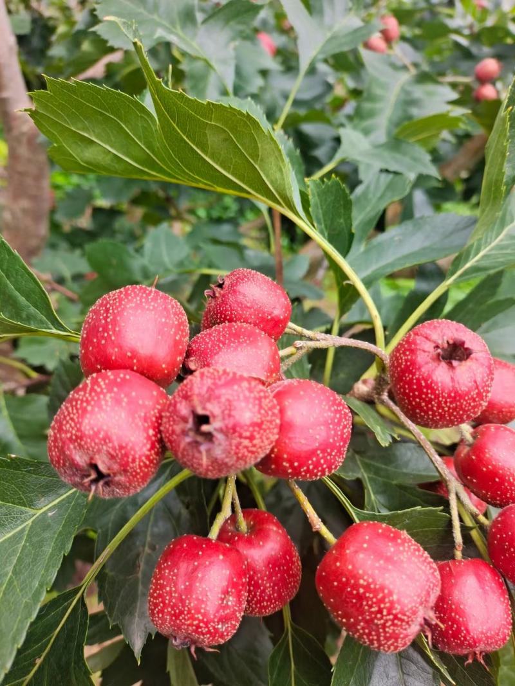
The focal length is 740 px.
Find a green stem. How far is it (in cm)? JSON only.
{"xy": [346, 270], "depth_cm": 17.3}
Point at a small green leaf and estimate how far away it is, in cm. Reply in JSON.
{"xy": [372, 420], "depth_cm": 15.0}
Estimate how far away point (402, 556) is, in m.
0.13
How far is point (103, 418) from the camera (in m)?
0.12
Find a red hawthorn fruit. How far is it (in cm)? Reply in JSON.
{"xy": [378, 586], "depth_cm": 12.8}
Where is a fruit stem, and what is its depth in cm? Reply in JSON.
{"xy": [435, 460], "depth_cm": 14.9}
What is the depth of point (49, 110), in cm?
15.5
